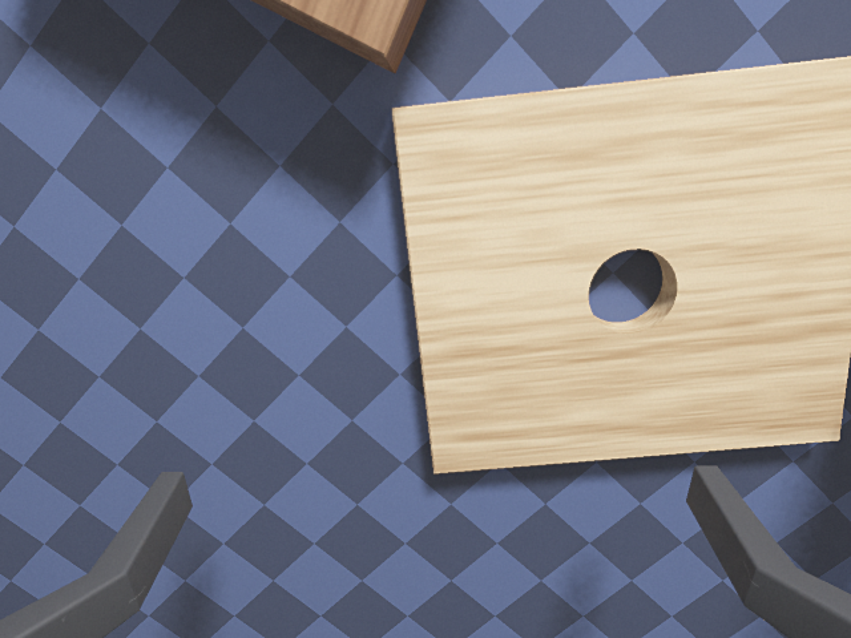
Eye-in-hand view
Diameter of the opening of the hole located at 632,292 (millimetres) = 22
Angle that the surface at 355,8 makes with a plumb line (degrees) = 90
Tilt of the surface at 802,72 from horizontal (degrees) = 0
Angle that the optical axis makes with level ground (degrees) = 72
